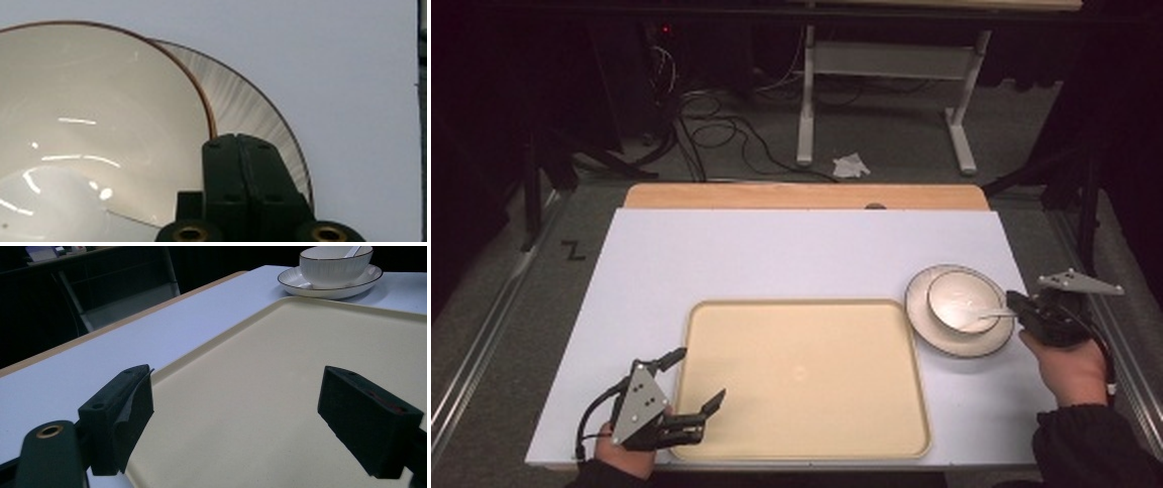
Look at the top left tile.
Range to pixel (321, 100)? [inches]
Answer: 9.7 inches
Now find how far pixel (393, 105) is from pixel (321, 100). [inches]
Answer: 1.7 inches
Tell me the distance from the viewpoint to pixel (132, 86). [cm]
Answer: 16.3 centimetres
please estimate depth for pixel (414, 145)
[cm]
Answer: 22.9 centimetres
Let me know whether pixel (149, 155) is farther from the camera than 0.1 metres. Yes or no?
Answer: Yes
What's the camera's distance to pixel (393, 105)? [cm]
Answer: 24.7 centimetres
